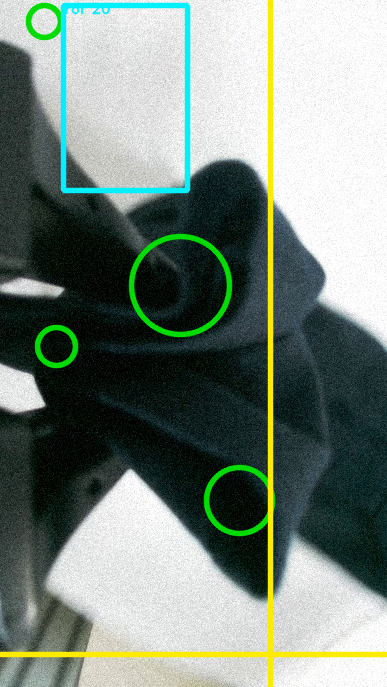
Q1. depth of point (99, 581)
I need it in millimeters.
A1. Roughly 252 mm from the viewpoint.

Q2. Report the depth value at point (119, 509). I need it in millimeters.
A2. About 247 mm.

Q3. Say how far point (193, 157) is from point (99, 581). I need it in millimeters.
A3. Somewhere around 363 mm.

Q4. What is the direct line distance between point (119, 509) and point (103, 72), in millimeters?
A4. It comes to 349 mm.

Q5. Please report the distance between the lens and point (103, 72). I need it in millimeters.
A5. Around 220 mm.

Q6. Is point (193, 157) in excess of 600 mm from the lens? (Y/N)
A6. N.

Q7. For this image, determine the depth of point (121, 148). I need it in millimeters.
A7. About 222 mm.

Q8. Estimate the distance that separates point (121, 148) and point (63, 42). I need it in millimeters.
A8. About 92 mm.

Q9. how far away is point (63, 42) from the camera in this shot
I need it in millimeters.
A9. Roughly 218 mm.

